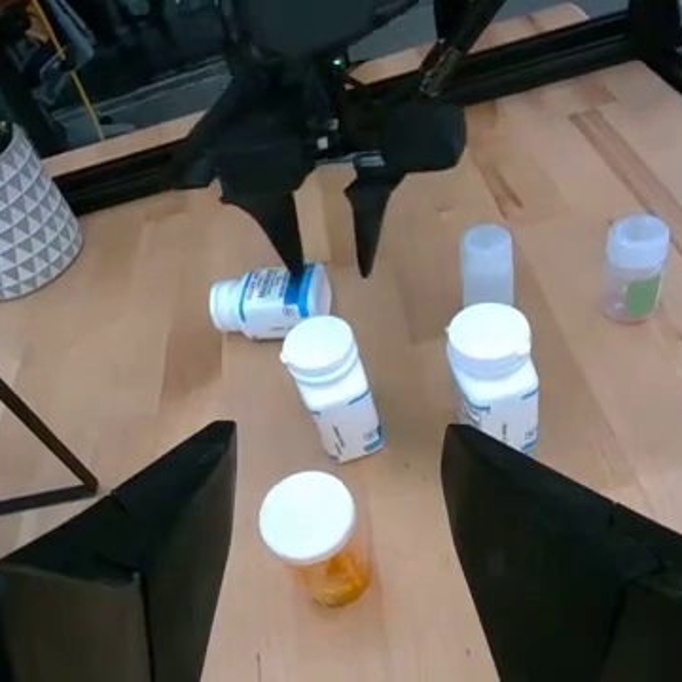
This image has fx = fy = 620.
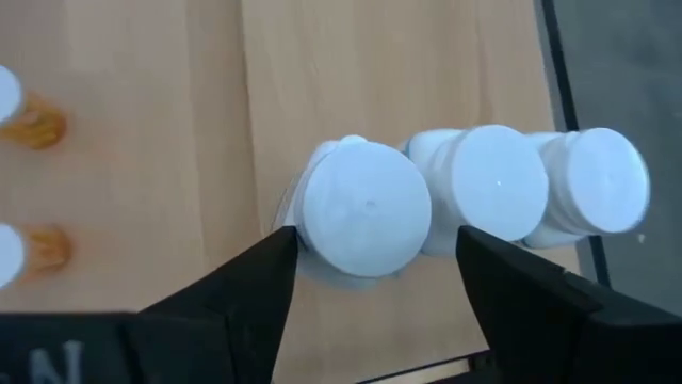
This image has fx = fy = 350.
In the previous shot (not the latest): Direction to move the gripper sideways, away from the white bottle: left.
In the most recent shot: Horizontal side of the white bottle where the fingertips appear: left
